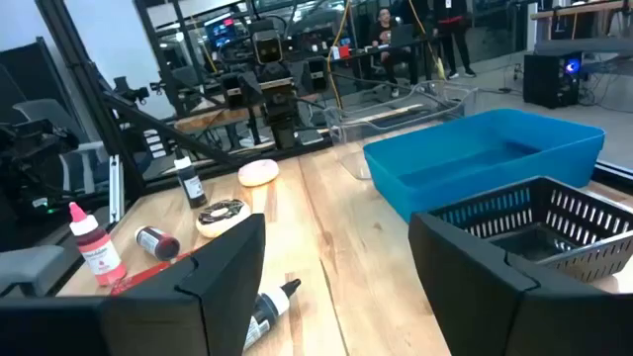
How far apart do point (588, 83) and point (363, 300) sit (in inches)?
145.96

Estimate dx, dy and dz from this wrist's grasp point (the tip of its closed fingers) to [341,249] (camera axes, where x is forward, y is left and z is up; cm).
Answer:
(28.4, -2.1, -7.2)

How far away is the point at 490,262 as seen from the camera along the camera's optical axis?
0.07 meters

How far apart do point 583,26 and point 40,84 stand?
16.246 feet

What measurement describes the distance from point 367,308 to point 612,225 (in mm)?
221

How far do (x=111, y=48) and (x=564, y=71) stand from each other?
4.42 metres

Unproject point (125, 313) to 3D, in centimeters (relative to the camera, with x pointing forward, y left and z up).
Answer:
(3.8, 2.2, -1.6)

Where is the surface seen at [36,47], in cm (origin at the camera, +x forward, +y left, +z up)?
(281.0, 246.8, 112.6)

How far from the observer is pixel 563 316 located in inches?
1.98

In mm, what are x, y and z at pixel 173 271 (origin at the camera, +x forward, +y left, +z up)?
(66, 29, -20)

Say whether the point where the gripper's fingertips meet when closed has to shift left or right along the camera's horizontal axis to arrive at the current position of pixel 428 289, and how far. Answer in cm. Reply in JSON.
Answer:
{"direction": "right", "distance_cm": 2.2}

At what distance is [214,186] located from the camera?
0.69 m

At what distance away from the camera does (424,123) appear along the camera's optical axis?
2.523 feet

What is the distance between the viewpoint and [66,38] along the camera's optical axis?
1.968ft

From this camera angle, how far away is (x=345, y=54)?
415.2 cm

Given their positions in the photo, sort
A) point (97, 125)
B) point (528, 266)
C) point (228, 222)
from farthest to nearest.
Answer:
point (97, 125), point (228, 222), point (528, 266)

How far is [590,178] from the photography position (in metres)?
0.40

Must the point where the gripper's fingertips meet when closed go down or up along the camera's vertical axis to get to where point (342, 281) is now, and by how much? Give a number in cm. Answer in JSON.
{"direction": "down", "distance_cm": 9.4}

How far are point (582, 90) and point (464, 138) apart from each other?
3.31 m

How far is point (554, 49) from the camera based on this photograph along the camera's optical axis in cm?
292.8

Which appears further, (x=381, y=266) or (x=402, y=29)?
(x=402, y=29)

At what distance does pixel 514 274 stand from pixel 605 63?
3828 millimetres

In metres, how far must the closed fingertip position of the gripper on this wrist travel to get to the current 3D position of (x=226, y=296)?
0.05

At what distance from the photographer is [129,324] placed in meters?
0.04

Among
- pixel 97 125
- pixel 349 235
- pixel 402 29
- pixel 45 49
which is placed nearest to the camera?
pixel 349 235

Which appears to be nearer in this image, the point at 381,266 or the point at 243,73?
the point at 381,266
